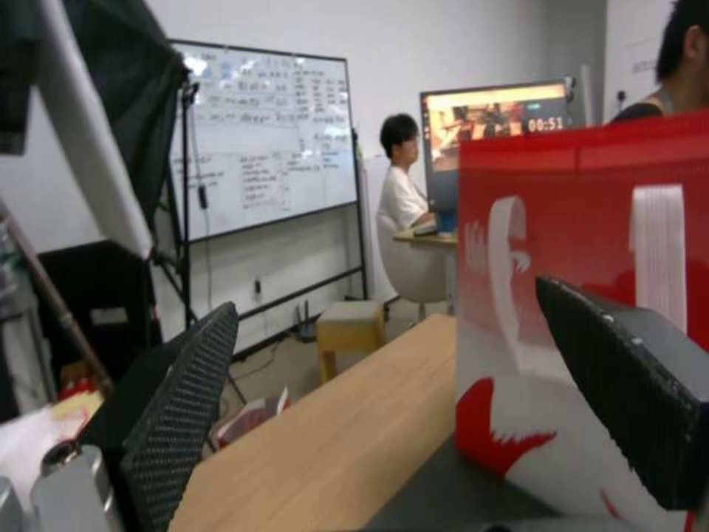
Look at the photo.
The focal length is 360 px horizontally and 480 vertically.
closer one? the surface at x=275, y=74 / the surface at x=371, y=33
From the camera's viewpoint, the closer of the surface at x=275, y=74 and the surface at x=371, y=33 is the surface at x=275, y=74.

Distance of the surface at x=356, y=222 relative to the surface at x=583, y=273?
Measured point to point, the surface at x=583, y=273 and the surface at x=356, y=222 are 3.15 m apart.

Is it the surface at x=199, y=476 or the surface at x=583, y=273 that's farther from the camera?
Comparing how far the surface at x=199, y=476 and the surface at x=583, y=273 are from the camera, the farther is the surface at x=199, y=476.

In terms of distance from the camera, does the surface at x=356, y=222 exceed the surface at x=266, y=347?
Yes.

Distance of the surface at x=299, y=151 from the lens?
The surface at x=299, y=151 sits 2.65 m from the camera.

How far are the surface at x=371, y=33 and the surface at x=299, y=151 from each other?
Measured point to point, the surface at x=371, y=33 and the surface at x=299, y=151 are 1.19 m apart.

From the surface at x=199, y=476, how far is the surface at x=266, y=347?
Taking depth into account, the surface at x=199, y=476 and the surface at x=266, y=347 are 2.42 m apart.

